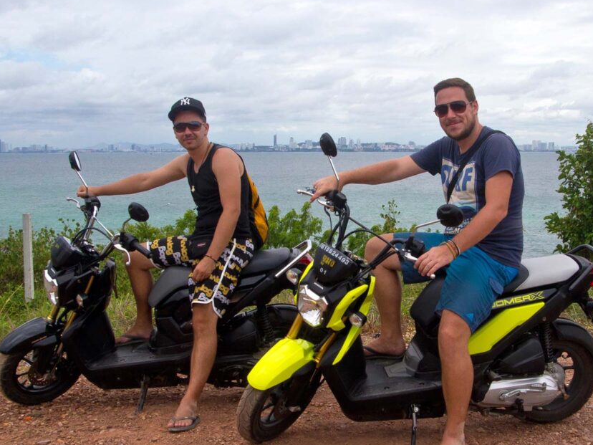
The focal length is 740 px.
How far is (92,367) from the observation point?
4499 millimetres

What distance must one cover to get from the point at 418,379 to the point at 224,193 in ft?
5.06

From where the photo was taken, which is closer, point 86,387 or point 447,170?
point 447,170

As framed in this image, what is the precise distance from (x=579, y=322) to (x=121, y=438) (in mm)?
4326

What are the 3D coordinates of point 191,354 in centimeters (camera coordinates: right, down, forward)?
(-63, 80, 452)

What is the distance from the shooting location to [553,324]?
4035 mm

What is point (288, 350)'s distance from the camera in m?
3.76

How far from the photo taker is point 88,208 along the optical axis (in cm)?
473

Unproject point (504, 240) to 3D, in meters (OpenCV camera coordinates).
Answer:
(1.10, 0.09, 3.86)

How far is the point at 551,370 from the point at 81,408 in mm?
2821

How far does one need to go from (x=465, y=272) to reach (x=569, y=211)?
537 centimetres

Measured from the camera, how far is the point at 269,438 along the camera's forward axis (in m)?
3.93

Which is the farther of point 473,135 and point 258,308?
point 258,308

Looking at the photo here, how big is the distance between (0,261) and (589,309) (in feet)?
30.4

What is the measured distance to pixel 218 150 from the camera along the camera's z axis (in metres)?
4.51

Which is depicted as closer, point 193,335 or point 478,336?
point 478,336

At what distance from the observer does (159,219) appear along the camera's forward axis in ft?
99.8

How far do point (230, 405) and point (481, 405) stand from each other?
1.58 metres

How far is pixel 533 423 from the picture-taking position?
163 inches

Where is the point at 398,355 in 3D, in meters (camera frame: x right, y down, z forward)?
(0.60, 0.78, 4.31)

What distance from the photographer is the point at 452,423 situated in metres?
3.70
